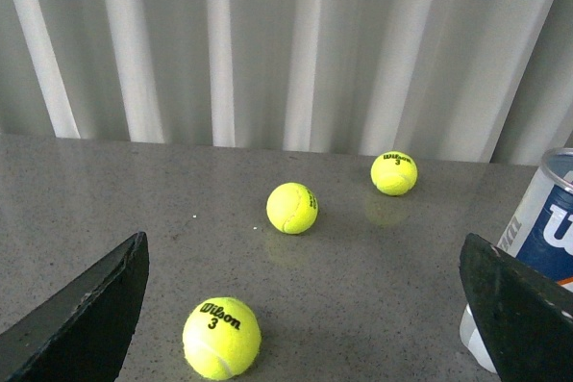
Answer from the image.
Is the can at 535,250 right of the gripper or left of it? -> The answer is right.
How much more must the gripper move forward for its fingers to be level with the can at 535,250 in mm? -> Something like 140 mm.
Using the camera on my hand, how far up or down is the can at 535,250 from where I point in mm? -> Roughly 128 mm down.
